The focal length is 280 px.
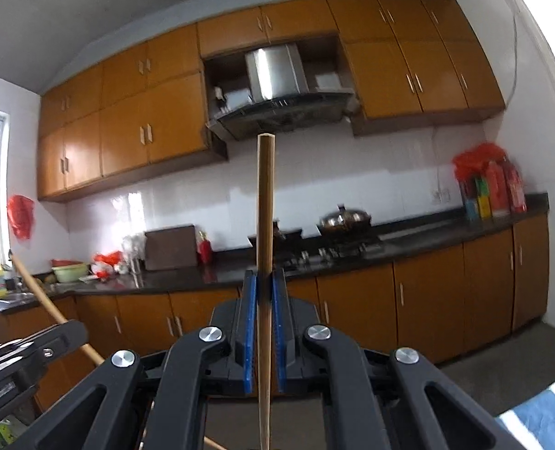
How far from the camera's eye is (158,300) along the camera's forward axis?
138.5 centimetres

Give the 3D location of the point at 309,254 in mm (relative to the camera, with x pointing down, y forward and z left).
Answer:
(159, 1511, -170)

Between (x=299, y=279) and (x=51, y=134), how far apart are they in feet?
7.248

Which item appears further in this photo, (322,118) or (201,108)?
(322,118)

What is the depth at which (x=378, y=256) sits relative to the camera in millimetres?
1288

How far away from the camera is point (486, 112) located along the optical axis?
1.447m

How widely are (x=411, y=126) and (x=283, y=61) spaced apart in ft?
3.089

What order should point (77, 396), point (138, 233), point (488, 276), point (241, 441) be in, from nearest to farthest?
1. point (77, 396)
2. point (241, 441)
3. point (488, 276)
4. point (138, 233)

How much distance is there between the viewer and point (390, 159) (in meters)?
1.801

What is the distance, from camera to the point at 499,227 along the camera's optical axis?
47.20 inches

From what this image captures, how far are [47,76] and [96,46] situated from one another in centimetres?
59.2

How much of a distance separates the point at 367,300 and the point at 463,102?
1.354 metres

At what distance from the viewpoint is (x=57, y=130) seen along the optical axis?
5.481 feet

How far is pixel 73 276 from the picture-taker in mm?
1734

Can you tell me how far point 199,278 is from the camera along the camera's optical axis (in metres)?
1.498

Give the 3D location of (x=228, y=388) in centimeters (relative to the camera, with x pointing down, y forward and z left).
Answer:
(4.6, 6.9, 1.3)

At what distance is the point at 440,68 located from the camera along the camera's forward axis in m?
1.392

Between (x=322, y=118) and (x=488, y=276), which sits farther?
(x=322, y=118)

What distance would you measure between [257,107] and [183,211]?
3.097 ft

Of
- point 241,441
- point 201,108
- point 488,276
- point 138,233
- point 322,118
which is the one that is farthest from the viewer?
point 138,233

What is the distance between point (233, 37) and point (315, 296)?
161.7 cm

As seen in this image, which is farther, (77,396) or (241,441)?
(241,441)

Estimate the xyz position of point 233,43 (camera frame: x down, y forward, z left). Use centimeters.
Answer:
(-114.5, 151.6, 27.0)
